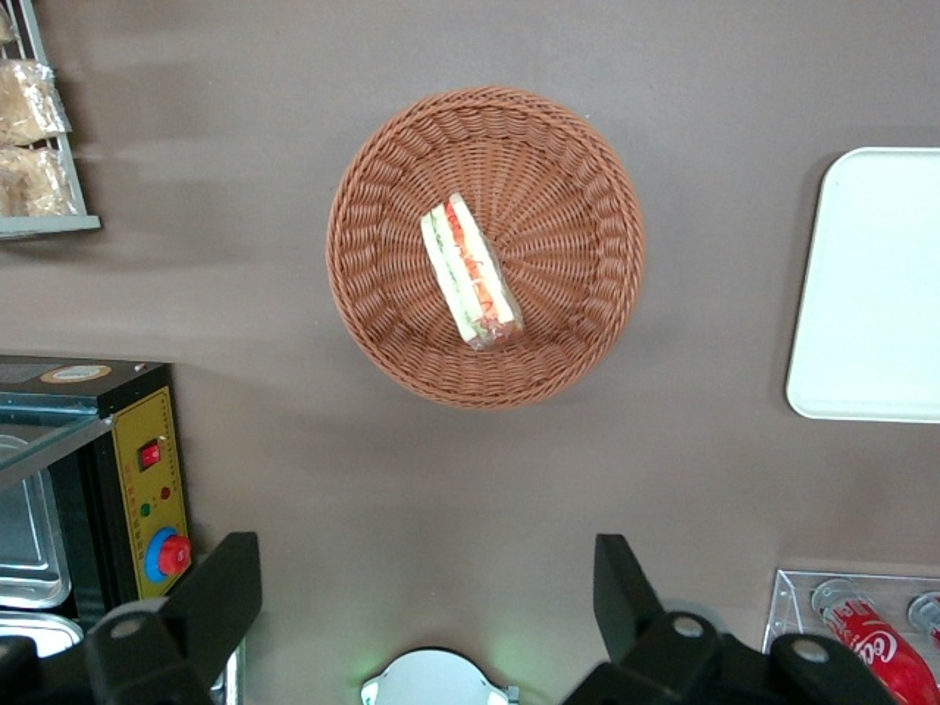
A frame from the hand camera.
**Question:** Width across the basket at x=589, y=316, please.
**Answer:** It's about 29.2 centimeters across.

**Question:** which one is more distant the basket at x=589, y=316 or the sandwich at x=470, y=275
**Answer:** I'd go with the basket.

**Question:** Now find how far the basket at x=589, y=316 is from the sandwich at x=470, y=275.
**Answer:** It's about 14.1 centimeters.

